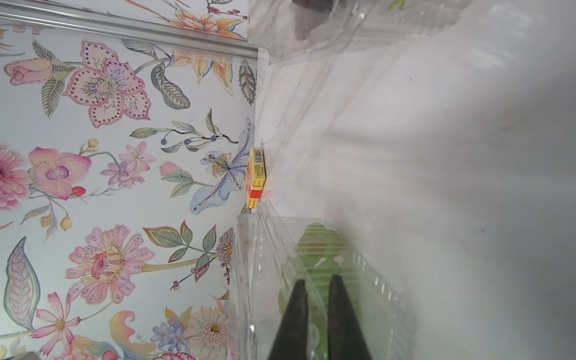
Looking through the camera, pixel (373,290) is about 15.4 centimeters away.
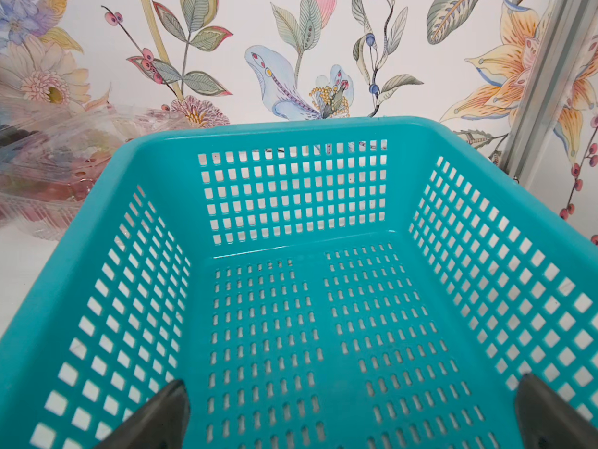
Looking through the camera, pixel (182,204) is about 28.2 centimeters away.
